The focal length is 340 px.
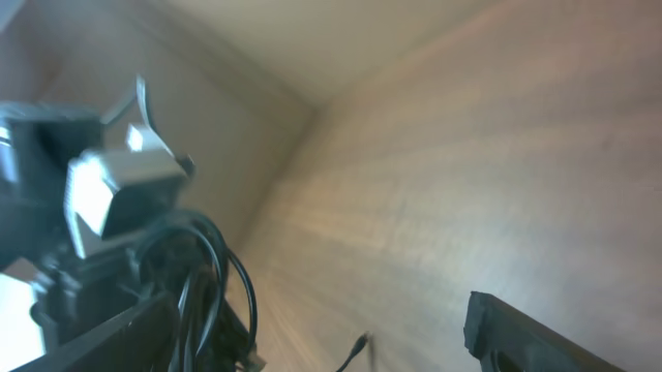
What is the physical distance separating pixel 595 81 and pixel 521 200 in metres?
0.115

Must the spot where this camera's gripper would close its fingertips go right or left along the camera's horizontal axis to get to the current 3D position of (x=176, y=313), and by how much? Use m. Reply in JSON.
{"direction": "left", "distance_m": 0.042}

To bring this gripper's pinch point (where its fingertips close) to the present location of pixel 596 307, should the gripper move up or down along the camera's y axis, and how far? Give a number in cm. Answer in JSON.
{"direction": "down", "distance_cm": 3.5}

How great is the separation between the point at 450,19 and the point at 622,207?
431 mm

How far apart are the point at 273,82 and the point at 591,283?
3.110 ft

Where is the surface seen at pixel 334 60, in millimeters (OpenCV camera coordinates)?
(16, -294, 789)

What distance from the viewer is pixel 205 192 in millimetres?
931

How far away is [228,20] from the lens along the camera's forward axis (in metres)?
0.851

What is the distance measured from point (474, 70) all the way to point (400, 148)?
5.32 inches

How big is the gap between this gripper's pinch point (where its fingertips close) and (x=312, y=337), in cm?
35.1

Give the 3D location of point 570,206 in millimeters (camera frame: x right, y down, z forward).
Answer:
(170, 15, 233)

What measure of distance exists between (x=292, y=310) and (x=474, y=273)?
0.301 metres

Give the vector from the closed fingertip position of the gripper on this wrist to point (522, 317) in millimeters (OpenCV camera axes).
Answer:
(45, -5, -19)

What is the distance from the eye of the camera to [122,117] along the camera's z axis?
87.1 cm

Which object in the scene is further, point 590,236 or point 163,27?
point 163,27

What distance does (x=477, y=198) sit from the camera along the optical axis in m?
0.308

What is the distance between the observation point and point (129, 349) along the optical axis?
0.071 m

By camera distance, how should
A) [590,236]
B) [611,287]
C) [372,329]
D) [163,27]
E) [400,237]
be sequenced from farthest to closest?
[163,27] > [400,237] > [372,329] > [590,236] > [611,287]

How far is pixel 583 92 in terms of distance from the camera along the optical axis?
273mm

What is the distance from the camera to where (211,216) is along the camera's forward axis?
936 millimetres

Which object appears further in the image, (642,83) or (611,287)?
(642,83)

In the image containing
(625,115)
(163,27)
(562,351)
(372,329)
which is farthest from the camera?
(163,27)

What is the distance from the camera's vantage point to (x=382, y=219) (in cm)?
42.0

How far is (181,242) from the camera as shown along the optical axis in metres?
0.204

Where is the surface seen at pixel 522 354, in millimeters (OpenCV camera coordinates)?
(42, 36, 71)

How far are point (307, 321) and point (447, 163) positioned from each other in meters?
0.266
